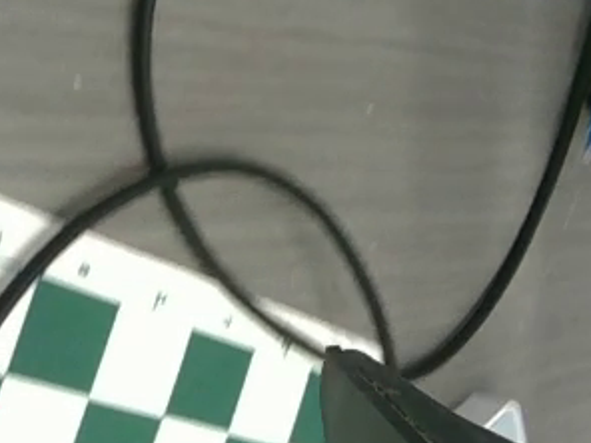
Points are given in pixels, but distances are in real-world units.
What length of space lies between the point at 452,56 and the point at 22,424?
11.00 inches

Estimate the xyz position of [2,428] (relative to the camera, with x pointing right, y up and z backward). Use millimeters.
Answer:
(-102, -72, -288)

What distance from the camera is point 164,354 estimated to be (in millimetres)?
336

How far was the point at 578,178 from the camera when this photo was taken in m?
0.546

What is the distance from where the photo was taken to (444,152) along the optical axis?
17.84 inches

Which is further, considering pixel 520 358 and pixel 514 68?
pixel 520 358

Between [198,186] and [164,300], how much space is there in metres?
0.047

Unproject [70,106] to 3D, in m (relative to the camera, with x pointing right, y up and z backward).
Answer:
(-0.080, 0.041, -0.300)

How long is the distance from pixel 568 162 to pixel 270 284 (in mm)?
242

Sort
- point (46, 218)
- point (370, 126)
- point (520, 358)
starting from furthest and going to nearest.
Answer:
point (520, 358)
point (370, 126)
point (46, 218)

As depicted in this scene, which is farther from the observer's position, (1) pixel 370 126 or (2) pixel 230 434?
(1) pixel 370 126

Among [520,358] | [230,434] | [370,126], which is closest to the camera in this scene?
[230,434]

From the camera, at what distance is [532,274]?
1.712 feet

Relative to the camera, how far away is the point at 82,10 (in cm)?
30.0

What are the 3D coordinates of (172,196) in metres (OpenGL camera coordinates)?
(-0.048, 0.010, -0.329)

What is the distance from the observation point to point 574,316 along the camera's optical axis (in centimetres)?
56.1

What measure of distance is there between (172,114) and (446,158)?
6.86 inches

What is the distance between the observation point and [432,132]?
0.445 m

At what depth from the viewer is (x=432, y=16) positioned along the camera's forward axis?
0.436 metres

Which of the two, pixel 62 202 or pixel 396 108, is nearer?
pixel 62 202

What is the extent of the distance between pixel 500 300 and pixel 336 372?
1.256 ft

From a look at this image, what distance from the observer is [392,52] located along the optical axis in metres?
0.418

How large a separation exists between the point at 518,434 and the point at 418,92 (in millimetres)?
196
